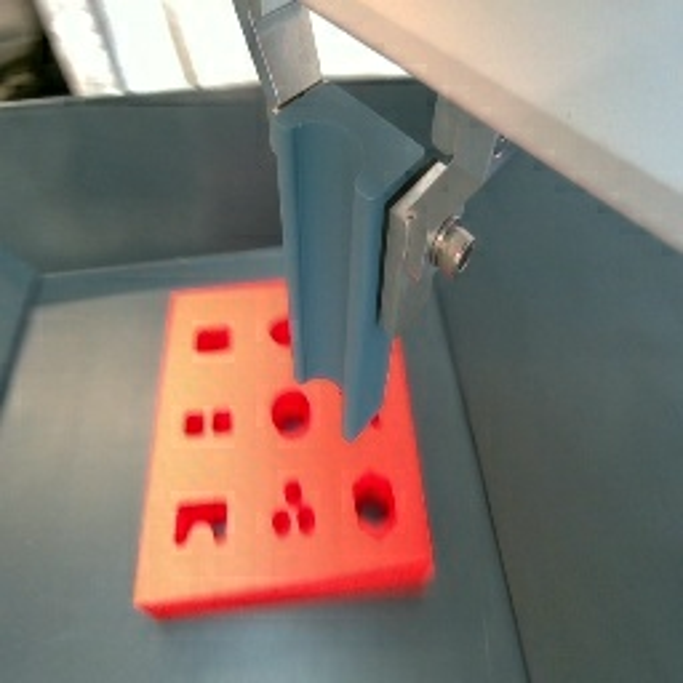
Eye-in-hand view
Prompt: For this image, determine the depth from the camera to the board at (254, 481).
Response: Close to 35.1 cm.

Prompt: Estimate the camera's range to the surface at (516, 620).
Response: Maybe 34.7 cm.

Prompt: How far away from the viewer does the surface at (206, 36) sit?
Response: The depth is 46.8 cm.

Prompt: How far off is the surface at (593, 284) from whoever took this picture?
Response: Depth: 36.1 cm.

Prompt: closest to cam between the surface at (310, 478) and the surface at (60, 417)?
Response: The surface at (310, 478).

